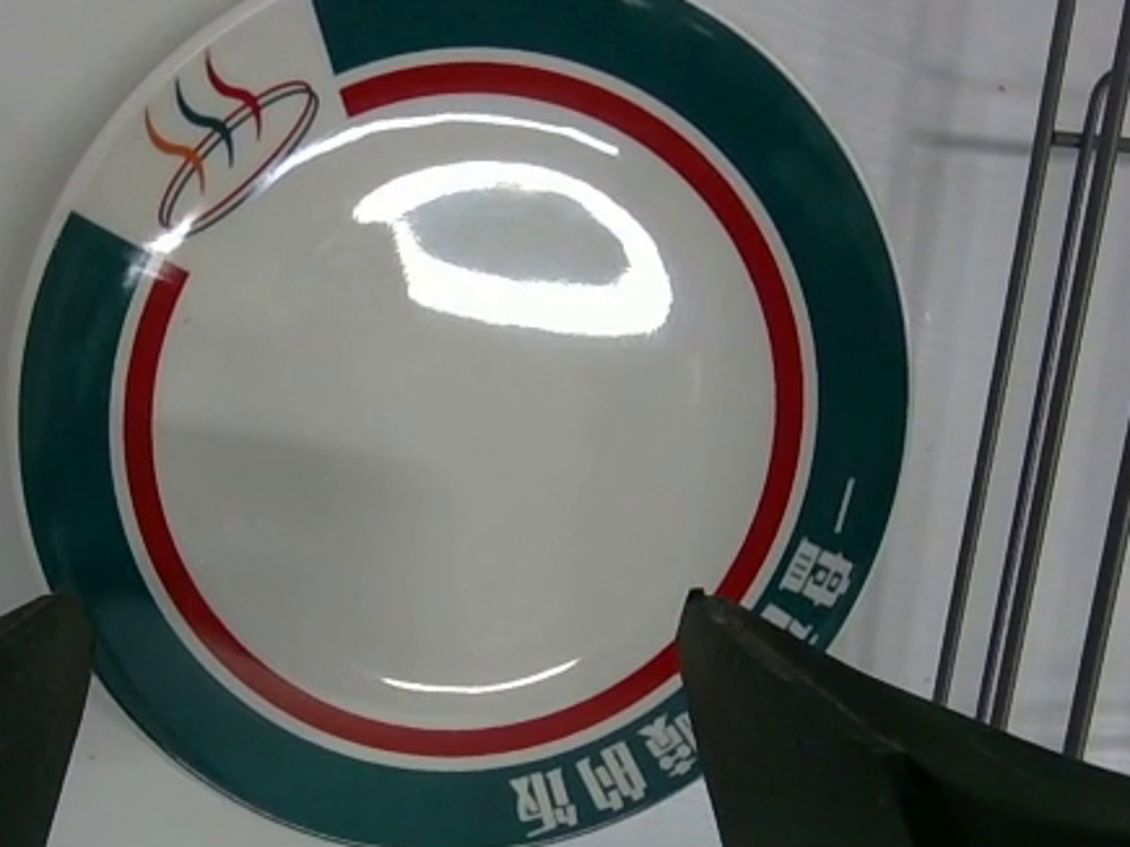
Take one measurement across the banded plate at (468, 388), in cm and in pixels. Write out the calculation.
True size ≈ 19.8 cm
Edge pixels: (19, 401), (907, 401)
Size in pixels = 907 − 19 = 888 px
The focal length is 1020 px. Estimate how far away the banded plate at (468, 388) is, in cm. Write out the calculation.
Depth = focal length × true size / size in pixels = 1020 × 19.8 / 888 = 22.7 cm
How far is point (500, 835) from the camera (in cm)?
24.4
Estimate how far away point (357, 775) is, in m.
0.239
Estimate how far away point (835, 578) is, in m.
0.246
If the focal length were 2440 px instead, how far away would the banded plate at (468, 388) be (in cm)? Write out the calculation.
Depth = focal length × true size / size in pixels = 2440 × 19.8 / 888 = 54.4 cm
